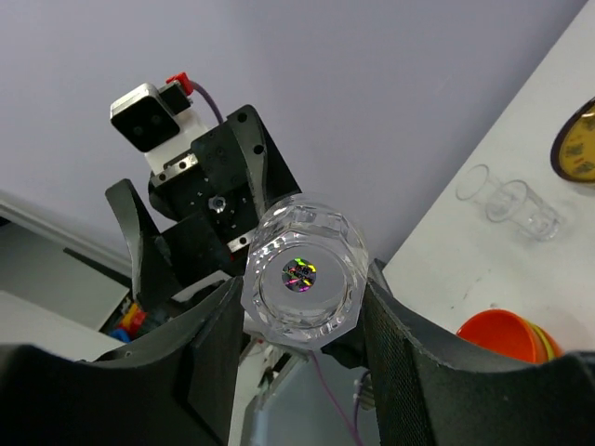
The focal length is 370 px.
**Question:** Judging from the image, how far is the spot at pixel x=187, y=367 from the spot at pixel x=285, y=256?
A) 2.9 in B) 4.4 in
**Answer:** A

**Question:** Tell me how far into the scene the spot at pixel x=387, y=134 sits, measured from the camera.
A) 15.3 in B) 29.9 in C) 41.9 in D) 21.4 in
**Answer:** B

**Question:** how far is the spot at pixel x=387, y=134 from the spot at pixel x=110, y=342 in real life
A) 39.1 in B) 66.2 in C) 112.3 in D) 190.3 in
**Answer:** C

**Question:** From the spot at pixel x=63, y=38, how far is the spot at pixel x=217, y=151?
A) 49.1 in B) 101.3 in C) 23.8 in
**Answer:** C

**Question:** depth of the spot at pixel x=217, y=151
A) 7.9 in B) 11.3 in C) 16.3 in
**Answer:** B

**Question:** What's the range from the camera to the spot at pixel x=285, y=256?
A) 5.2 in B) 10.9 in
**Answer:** A

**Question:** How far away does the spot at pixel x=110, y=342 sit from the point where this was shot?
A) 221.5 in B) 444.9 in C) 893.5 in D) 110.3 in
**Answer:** D

